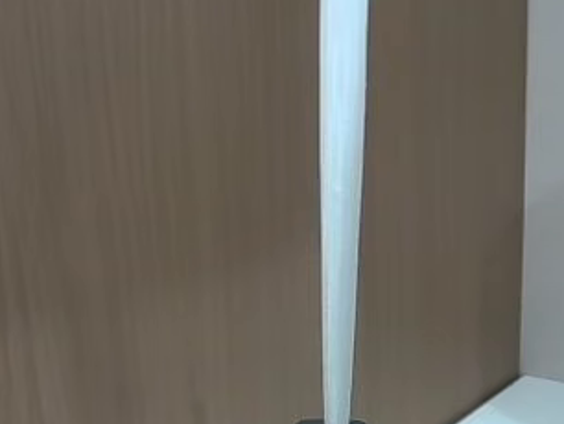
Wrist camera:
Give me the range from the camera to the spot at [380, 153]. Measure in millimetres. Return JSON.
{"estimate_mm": 524}
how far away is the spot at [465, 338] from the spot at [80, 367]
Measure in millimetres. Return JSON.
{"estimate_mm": 412}
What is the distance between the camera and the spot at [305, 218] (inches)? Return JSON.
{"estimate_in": 18.3}
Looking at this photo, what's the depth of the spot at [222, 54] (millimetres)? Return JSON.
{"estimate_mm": 401}
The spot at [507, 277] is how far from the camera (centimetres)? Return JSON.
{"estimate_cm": 71.5}
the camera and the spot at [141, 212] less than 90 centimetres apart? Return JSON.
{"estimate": true}
